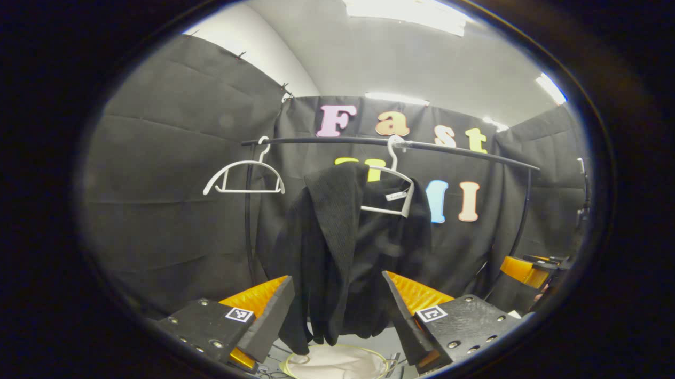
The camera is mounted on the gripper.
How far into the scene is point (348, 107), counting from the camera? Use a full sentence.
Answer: The distance from the camera to point (348, 107) comes out to 1.188 m.
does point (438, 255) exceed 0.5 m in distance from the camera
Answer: yes
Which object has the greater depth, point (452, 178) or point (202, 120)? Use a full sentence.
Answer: Depth comparison of point (452, 178) and point (202, 120): the farther is point (452, 178).
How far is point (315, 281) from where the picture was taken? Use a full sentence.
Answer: Looking through the camera, point (315, 281) is about 0.283 m away.
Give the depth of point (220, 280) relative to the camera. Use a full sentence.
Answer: Relative to the camera, point (220, 280) sits at a depth of 0.734 m.
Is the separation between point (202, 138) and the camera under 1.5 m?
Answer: yes
